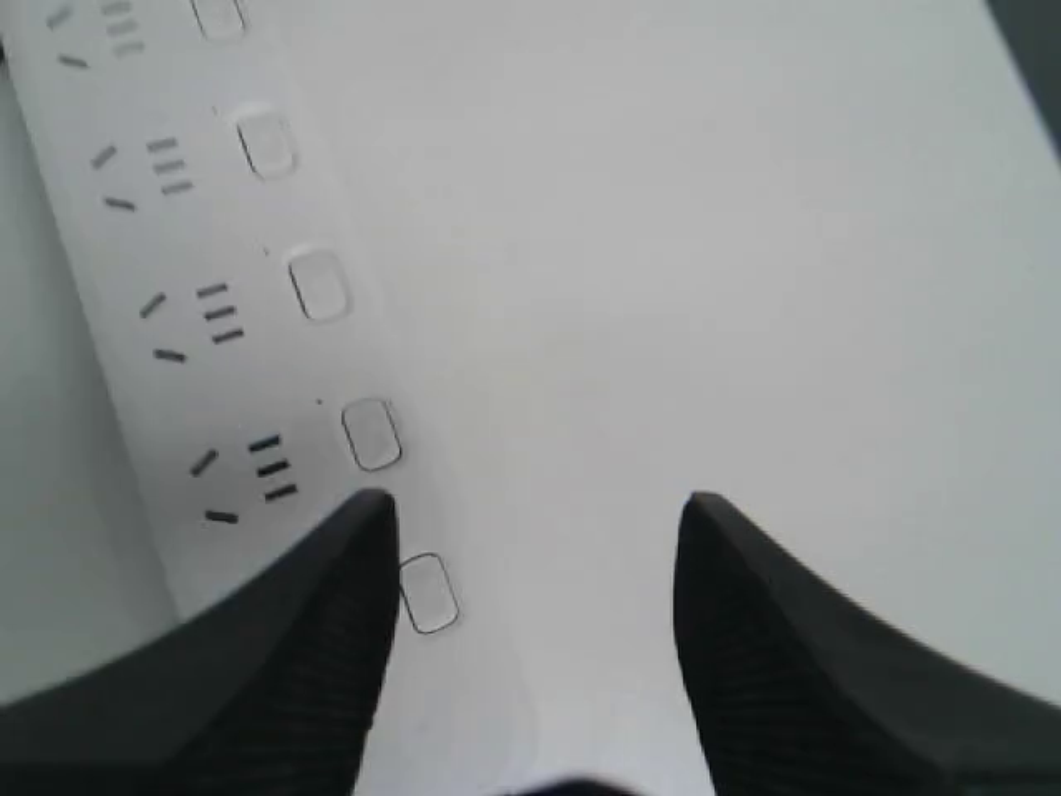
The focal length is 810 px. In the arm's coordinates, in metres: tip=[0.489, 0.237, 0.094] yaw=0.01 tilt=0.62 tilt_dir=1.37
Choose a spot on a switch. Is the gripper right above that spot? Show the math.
Switch: at (367, 418)
Spot straight below the gripper: (474, 584)
Error right in the image ≈ -0.029 m
Error up in the image ≈ 0.040 m
Image right, in the arm's axes = (cos(yaw), sin(yaw)) = (cos(0.01), sin(0.01)) = (1.000, 0.010)
Image up, in the arm's axes = (-sin(yaw), cos(yaw)) = (-0.010, 1.000)
Move = error right × image right + error up × image up = -0.029 × (1.000, 0.010) + 0.040 × (-0.010, 1.000) = (-0.029, 0.040) m
Goal = tip + move = (0.489, 0.237) + (-0.029, 0.040) = (0.460, 0.277) m
Length of the move = √((-0.029)² + 0.040²) = 0.049 m
Lined up (within 0.02 m)? 0.049 ≥ 0.02, so no
